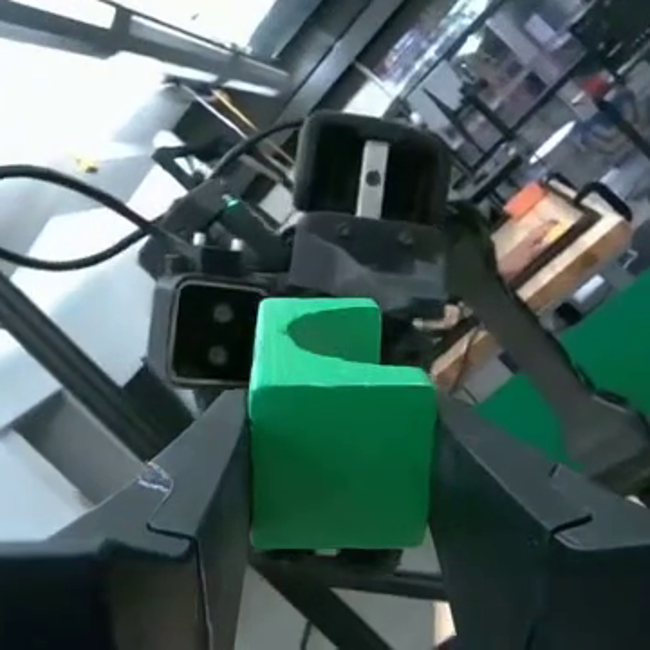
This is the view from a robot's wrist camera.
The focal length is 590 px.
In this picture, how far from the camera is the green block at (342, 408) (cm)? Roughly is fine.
Roughly 9 centimeters from the viewpoint.
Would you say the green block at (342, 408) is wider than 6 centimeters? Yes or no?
No
